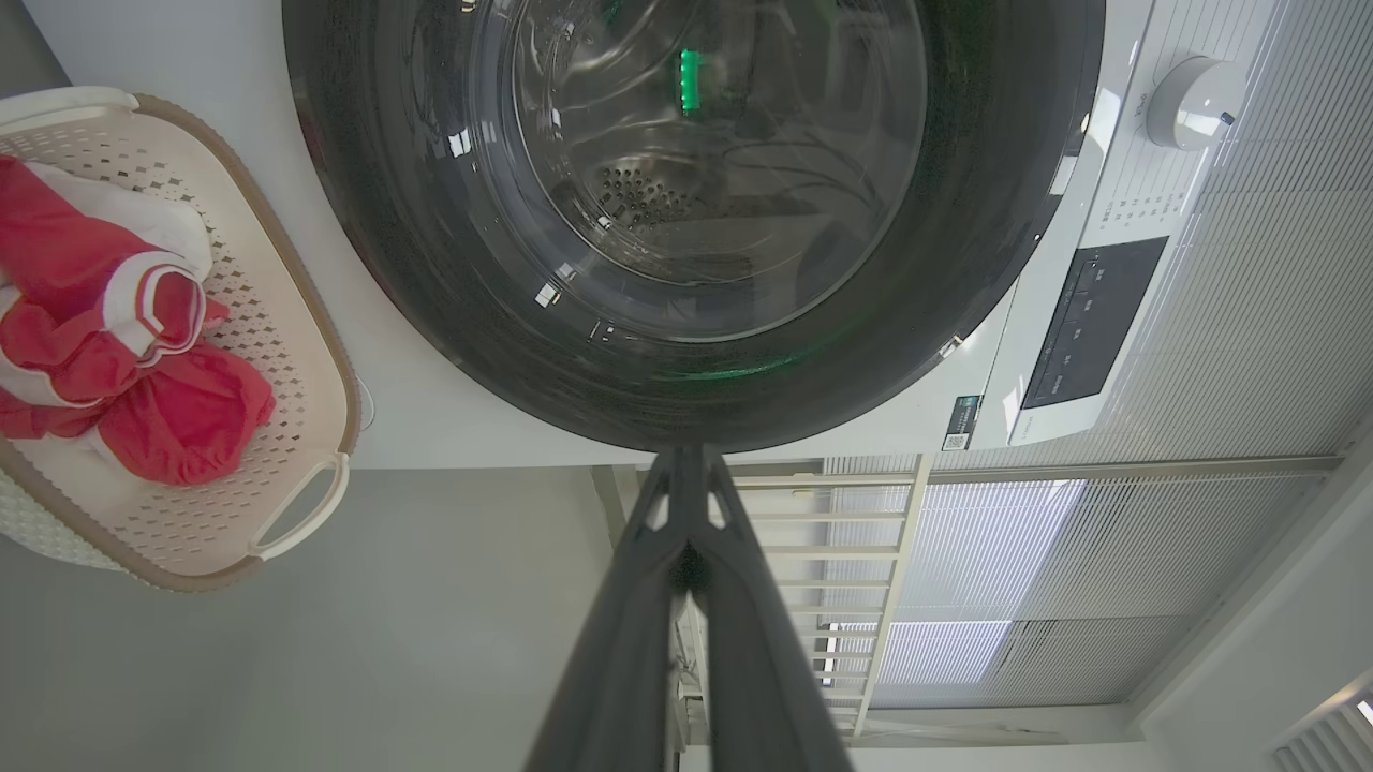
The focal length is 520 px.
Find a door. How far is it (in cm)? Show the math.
Pixel: (430, 267)
Endpoints: (344, 226), (1045, 226)
Size in the image = 1045 − 344 = 701 px
Physical size ≈ 47.0 cm
Depth = focal length × physical size / size in the image = 520 × 47.0 / 701 = 34.9 cm
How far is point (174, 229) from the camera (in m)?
0.35
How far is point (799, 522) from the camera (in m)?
1.63
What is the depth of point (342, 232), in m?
0.40
